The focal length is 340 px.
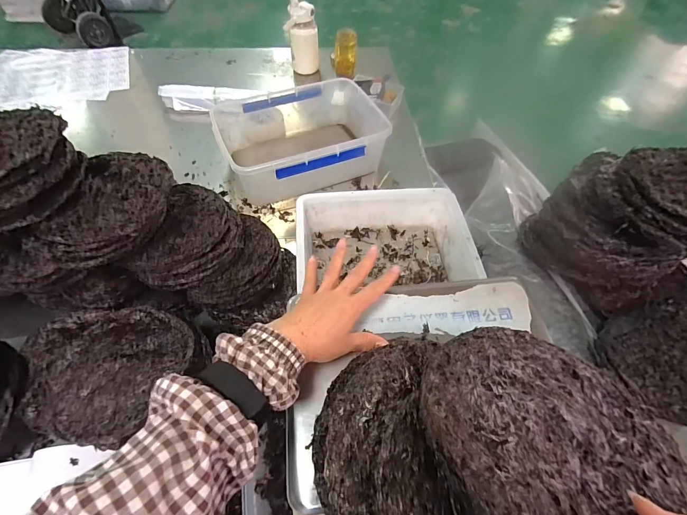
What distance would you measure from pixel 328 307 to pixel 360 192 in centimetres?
46.9

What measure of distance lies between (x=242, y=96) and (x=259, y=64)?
293 mm

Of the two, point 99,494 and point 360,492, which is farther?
point 360,492

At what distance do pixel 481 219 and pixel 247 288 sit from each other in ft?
1.625

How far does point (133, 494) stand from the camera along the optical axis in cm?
20.4

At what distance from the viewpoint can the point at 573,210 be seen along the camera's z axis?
21.46 inches

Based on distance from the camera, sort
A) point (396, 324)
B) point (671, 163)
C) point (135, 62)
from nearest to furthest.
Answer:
point (396, 324), point (671, 163), point (135, 62)

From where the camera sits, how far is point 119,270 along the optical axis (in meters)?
0.581

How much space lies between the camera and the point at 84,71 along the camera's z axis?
1196mm

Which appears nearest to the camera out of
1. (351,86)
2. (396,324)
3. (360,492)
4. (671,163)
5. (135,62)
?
(360,492)

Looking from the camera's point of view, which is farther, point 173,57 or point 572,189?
point 173,57

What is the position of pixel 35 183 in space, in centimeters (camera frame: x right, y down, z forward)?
(-41.9, -10.1, 45.9)

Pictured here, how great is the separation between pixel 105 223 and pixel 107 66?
1.102 m

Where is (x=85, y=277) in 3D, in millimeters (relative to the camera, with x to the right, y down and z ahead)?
(-455, 36, 595)

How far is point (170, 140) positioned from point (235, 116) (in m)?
0.207

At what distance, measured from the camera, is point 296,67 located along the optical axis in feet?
4.041

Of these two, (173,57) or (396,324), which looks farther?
(173,57)

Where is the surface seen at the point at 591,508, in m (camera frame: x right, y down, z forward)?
(0.167, 0.170, 0.228)

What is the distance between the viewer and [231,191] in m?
0.917

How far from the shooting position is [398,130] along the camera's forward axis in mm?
1099

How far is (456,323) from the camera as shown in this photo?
1.392ft

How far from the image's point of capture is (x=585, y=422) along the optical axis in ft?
0.923

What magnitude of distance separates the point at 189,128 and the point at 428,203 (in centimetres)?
77.3
